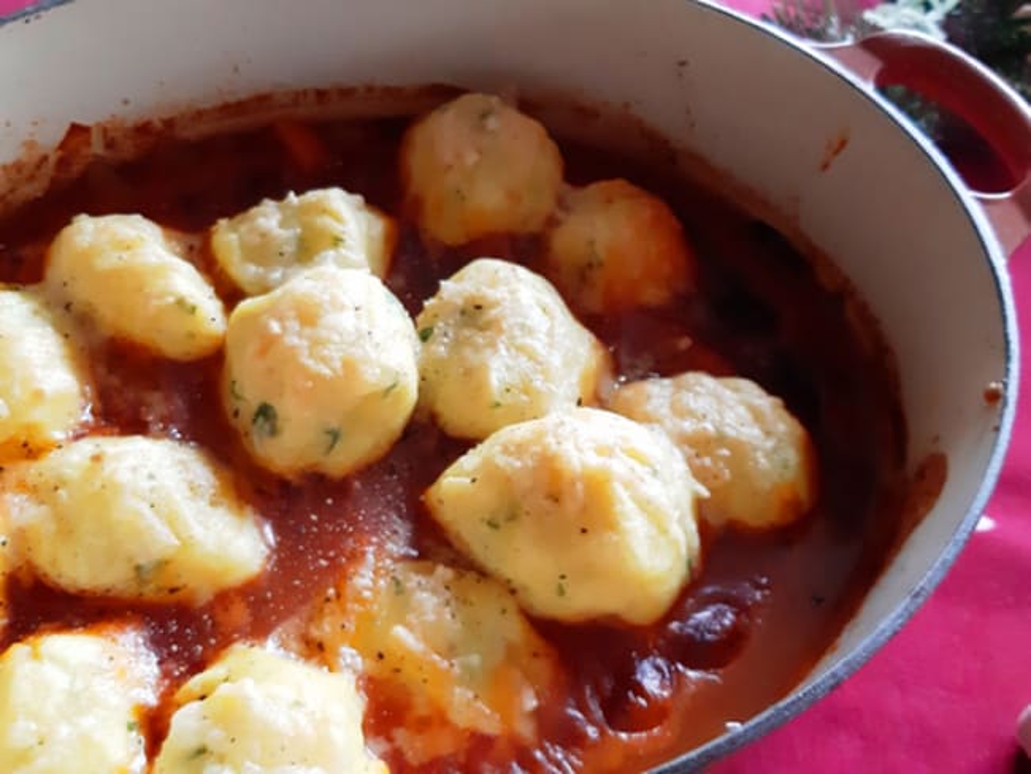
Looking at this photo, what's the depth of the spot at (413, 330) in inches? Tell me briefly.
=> Approximately 19.9 inches.
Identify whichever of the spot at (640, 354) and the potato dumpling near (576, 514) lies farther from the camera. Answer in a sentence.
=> I'd go with the spot at (640, 354).
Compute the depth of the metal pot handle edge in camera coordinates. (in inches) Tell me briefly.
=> 20.0 inches.
